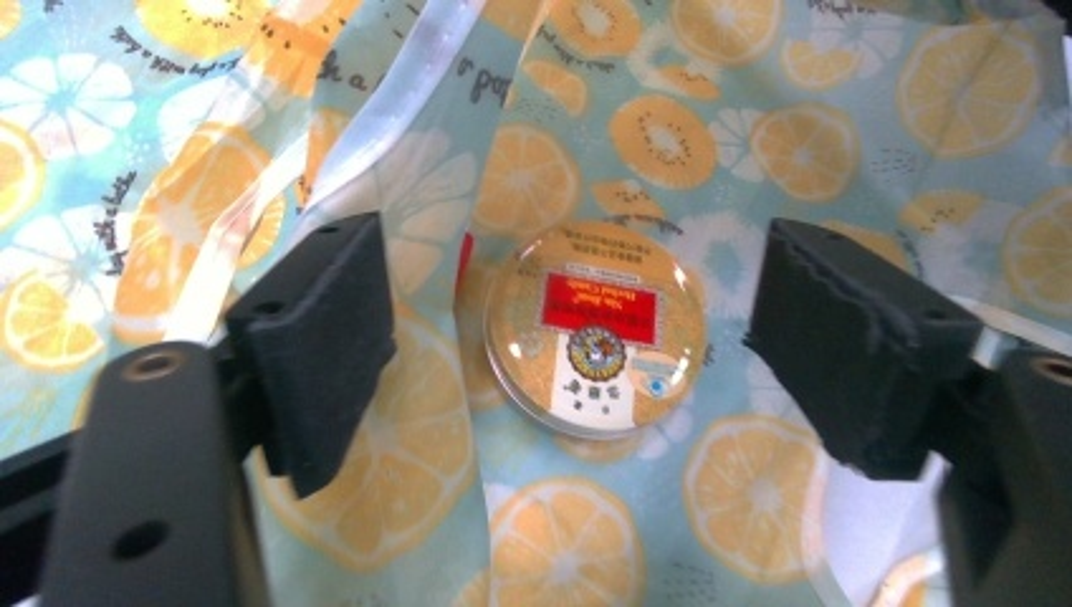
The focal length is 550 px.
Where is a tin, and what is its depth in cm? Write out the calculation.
Pixel: (595, 332)
Edge pixels: (486, 331), (704, 331)
Size in the image = 704 - 486 = 218 px
Physical size ≈ 6.9 cm
Depth = focal length * physical size / size in the image = 550 * 6.9 / 218 = 17.4 cm
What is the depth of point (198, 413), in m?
0.061
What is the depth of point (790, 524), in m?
0.174
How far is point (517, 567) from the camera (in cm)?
15.9
